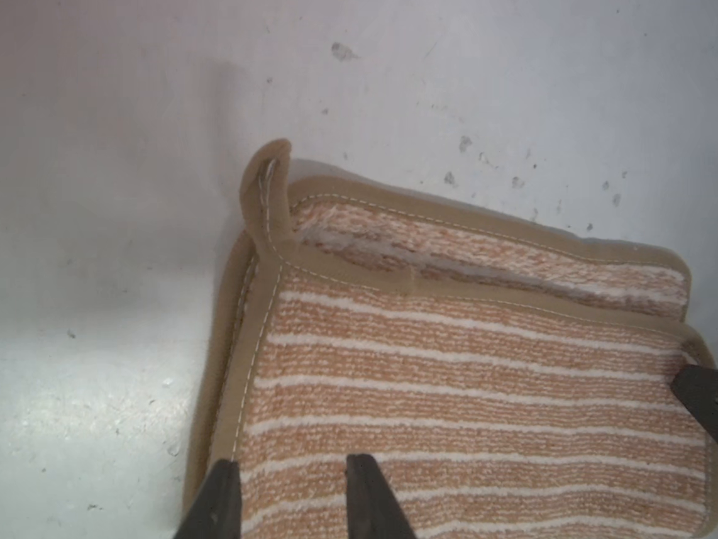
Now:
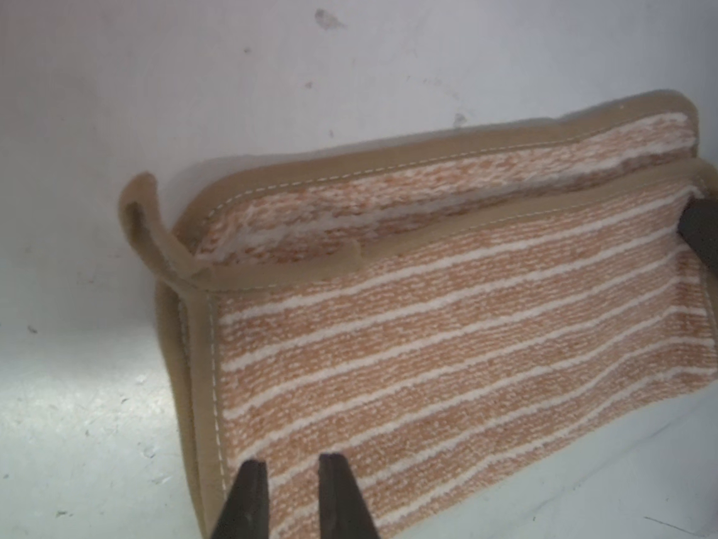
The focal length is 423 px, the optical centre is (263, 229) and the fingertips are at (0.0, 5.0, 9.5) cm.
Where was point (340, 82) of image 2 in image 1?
[354, 108]
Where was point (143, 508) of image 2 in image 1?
[165, 503]
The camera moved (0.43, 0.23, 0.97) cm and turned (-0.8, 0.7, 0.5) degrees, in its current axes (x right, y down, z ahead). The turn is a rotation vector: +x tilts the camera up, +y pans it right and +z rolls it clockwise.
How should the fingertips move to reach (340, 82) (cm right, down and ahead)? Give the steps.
Same point in image 1: (354, 108)
Lens distortion: small
Corrected for the turn = (354, 108) rotated by (0.8, -0.7, -0.5) degrees = (348, 101)
Shift in y = 101 - 82 = 19 px
Pixels from centre = 101 - 229 = -128 px
Depth = (focal length * move down - pixels from centre * move ahead) / shift = (423 * 0.23 - (-128) * 0.97) / 19 = (97.29 - (-124.16)) / 19 = 221.45 / 19 = 11.7 cm
Right of the camera ~ 2.1 cm
Down from the camera ~ -3.8 cm
Offset = (right, down, depth) - fingertips = (2.1, -3.8, 11.7) - (0.0, 5.0, 9.5) = (2.1, -8.8, 2.2) cm
Between the fingers? no
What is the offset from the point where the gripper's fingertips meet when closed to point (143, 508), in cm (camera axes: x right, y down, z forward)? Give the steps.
Same point in image 1: (165, 503)
Lens distortion: small
Corrected for the turn = (165, 503) rotated by (0.8, -0.7, -0.5) degrees = (163, 496)
Shift in x = 163 - 143 = 20 px
Pixels from centre = 163 - 263 = -100 px
Depth = (focal length * move right - pixels from centre * move ahead) / shift = (423 * 0.43 - (-100) * 0.97) / 20 = (181.89 - (-97)) / 20 = 278.89 / 20 = 13.9 cm
Right of the camera ~ -4.0 cm
Down from the camera ~ 8.6 cm
Offset = (right, down, depth) - fingertips = (-4.0, 8.6, 13.9) - (0.0, 5.0, 9.5) = (-4.0, 3.6, 4.4) cm
Between the fingers? no
